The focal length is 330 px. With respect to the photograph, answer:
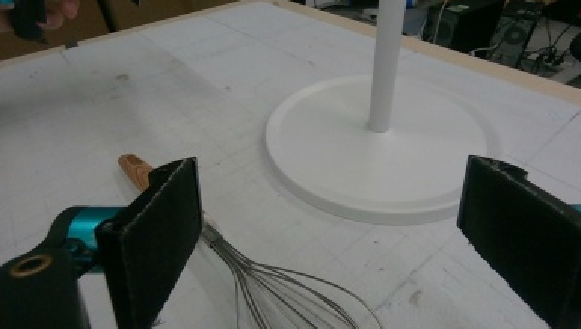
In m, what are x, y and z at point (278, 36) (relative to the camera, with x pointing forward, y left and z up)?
(0.521, 0.019, 0.204)

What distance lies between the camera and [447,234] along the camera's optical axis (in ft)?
0.708

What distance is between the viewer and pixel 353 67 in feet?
1.372

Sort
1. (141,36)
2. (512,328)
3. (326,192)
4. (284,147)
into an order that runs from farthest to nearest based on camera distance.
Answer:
(141,36) → (284,147) → (326,192) → (512,328)

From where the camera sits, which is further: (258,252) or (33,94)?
(33,94)

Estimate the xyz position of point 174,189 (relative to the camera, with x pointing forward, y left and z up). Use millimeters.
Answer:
(82, 29, -6)

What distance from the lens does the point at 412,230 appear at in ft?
0.723

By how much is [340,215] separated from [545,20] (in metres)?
2.863

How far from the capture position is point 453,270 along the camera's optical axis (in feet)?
0.644

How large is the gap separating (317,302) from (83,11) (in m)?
1.985

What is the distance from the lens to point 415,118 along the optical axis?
303 mm

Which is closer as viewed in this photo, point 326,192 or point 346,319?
point 346,319

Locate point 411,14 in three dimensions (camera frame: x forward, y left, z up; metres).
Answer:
(2.532, -0.947, 1.178)

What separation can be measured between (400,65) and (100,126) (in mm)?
360

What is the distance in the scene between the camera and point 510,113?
31.7cm

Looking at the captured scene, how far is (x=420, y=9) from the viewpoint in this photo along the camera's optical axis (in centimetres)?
260.9

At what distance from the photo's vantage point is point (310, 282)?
0.197 m

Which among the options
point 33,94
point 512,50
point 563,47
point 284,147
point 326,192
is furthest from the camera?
point 563,47

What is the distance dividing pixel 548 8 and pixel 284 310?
114.27 inches

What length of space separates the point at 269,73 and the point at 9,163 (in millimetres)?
286

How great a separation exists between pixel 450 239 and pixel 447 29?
157.1 cm

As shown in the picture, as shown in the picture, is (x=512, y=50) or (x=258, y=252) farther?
(x=512, y=50)

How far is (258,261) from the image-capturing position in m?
0.211
